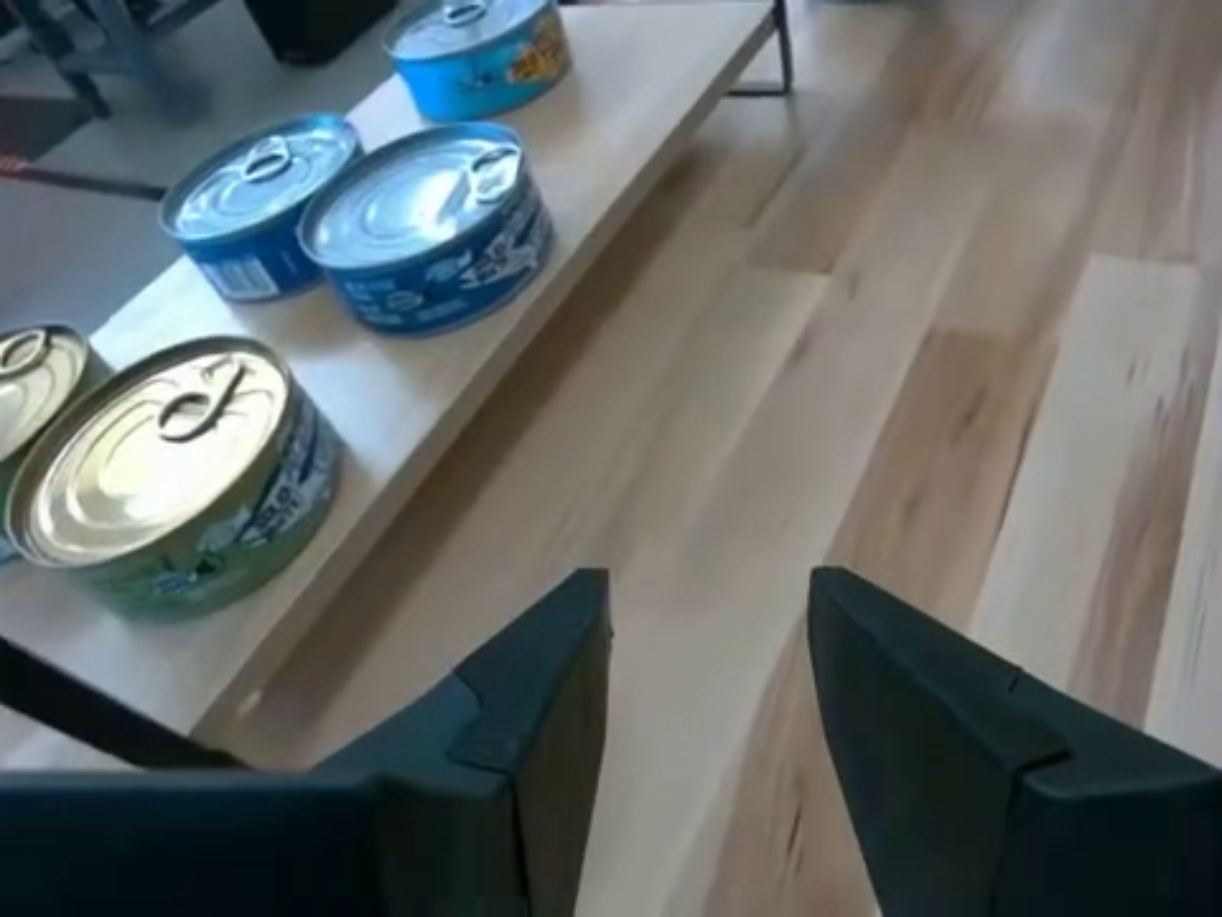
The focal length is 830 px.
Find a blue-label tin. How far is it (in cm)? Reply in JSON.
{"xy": [477, 49], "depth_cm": 36.3}
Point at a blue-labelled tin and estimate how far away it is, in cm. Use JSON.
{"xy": [235, 205], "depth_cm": 31.9}
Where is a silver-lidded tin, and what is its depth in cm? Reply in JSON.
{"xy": [171, 492], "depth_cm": 21.8}
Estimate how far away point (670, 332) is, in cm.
32.8
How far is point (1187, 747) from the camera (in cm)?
19.0
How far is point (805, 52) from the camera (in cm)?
44.6
